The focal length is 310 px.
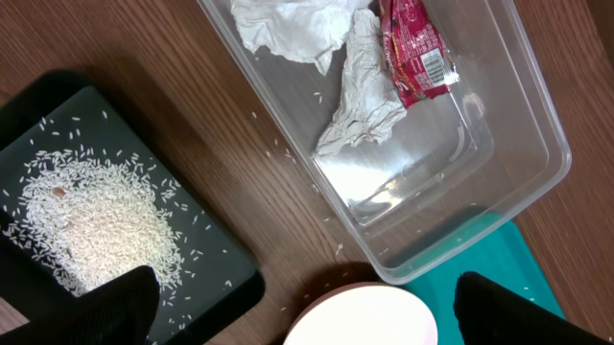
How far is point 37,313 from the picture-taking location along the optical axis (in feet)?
1.001

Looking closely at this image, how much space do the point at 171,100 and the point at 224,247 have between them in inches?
6.22

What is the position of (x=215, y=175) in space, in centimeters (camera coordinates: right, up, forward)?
(-9.4, -0.2, 31.7)

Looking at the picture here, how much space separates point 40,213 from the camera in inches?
11.69

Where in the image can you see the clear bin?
(518, 144)

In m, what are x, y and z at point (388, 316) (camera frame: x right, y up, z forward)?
(0.095, -0.171, 0.370)

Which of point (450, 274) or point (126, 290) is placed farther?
point (450, 274)

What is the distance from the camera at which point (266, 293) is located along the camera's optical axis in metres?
0.349

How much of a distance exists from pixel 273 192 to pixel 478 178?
232mm

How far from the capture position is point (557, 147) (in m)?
0.250

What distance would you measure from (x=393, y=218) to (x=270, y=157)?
0.509 feet

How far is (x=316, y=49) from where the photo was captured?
0.962 ft

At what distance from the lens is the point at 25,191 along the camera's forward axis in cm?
29.2

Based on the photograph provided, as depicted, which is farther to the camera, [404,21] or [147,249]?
[147,249]

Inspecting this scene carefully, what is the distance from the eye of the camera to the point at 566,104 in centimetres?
35.8

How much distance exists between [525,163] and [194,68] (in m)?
0.322

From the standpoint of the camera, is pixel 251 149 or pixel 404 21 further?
pixel 251 149

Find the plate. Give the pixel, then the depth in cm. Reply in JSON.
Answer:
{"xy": [360, 316], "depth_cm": 36.6}

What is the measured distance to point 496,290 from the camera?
0.256 ft
